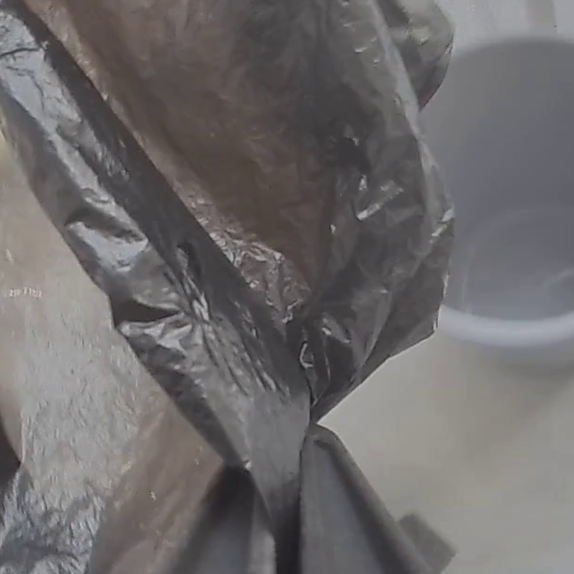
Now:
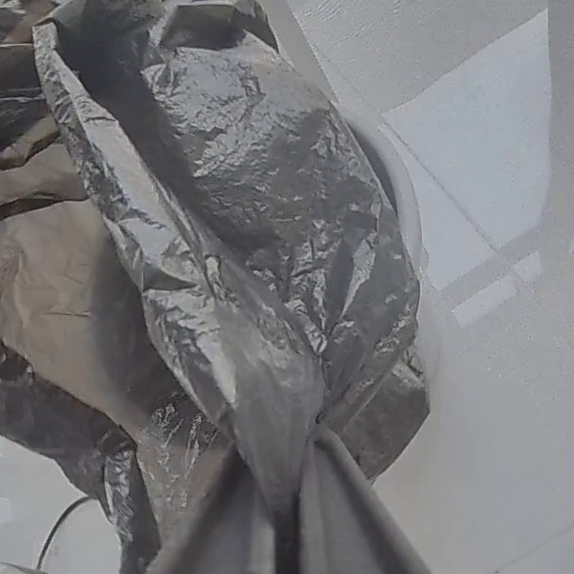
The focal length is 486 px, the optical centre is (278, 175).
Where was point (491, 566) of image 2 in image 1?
out of view
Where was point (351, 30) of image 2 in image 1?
out of view
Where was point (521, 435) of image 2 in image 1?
out of view
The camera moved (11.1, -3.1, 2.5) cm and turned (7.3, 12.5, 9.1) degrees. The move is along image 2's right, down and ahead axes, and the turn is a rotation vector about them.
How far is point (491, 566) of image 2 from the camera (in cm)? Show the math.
Same point in image 1: out of view, so can't triangulate
Estimated depth ≈ 30.4 cm
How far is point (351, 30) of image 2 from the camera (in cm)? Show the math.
Same point in image 1: out of view, so can't triangulate
Estimated depth ≈ 71.8 cm
